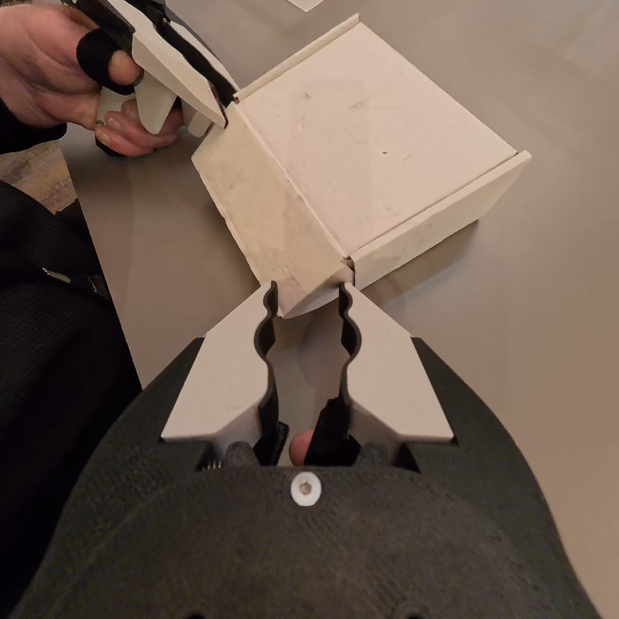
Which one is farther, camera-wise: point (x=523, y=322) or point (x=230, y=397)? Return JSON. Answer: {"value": "point (x=523, y=322)"}
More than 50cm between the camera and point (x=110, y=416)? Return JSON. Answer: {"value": false}
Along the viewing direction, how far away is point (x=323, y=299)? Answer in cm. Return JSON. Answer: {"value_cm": 15.7}
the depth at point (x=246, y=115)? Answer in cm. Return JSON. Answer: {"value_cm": 17.5}
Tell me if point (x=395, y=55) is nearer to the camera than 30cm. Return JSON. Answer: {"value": true}
